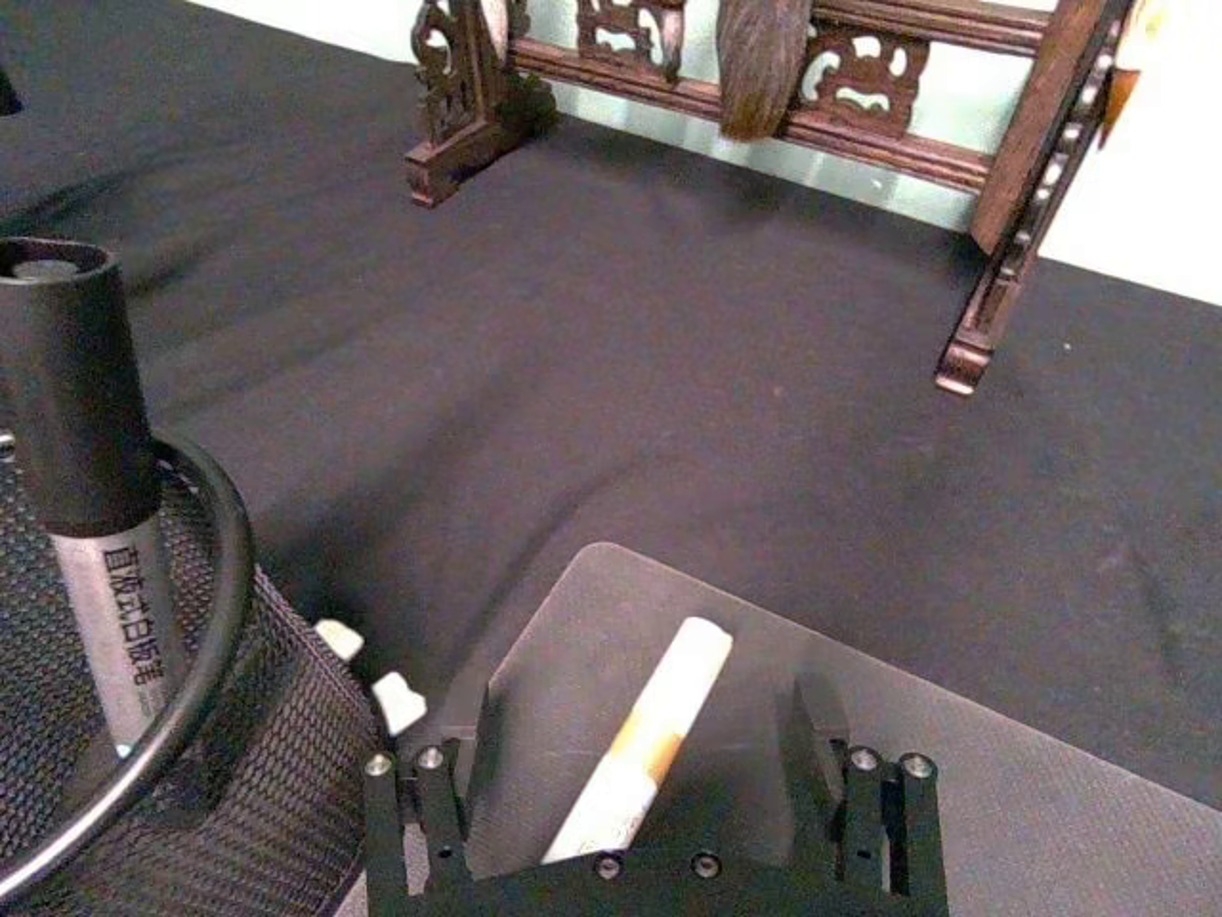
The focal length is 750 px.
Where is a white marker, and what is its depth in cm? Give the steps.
Pixel: (659, 738)
Edge pixels: (616, 735), (668, 766)
Span in pixels = √((668 − 616)² + (766 − 735)²) = 61 px
Real span ≈ 1.5 cm
Depth = focal length × real span / span in pixels = 750 × 1.5 / 61 = 18.4 cm
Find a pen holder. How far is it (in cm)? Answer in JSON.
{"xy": [285, 765], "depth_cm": 15.5}
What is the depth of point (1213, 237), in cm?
27.6
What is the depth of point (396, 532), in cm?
23.8
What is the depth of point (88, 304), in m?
0.11
